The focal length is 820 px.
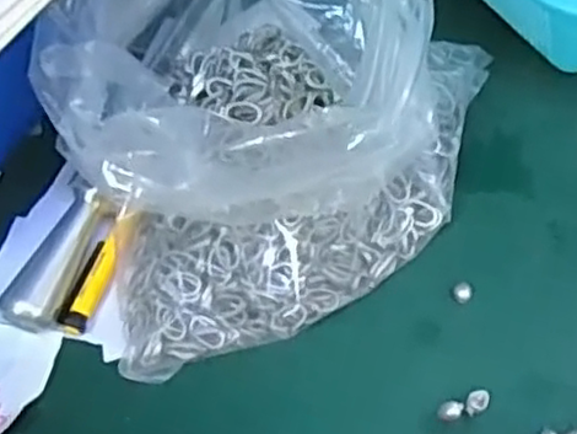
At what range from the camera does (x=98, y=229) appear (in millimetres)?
359

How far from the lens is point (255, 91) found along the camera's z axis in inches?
13.38

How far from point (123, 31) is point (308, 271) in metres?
0.130

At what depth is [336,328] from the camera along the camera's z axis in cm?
32.7

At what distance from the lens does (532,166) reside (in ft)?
1.168

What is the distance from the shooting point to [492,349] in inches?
12.45

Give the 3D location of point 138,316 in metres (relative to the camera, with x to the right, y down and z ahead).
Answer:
(-0.059, 0.040, 0.335)

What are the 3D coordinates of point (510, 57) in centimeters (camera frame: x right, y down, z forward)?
(10.5, -7.6, 38.5)

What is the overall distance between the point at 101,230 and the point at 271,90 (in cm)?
9.4

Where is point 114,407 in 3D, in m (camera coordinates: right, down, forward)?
(-0.067, 0.074, 0.325)

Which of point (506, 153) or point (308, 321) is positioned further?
point (506, 153)

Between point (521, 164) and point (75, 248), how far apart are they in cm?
19.4

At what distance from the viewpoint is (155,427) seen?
0.320m

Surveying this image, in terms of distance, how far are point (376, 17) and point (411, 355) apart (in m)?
0.132

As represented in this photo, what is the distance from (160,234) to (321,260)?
2.66 inches

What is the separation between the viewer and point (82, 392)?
330 mm

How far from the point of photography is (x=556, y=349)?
1.029ft

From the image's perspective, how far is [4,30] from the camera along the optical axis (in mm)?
289

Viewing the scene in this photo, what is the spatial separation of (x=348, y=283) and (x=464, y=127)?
93 mm
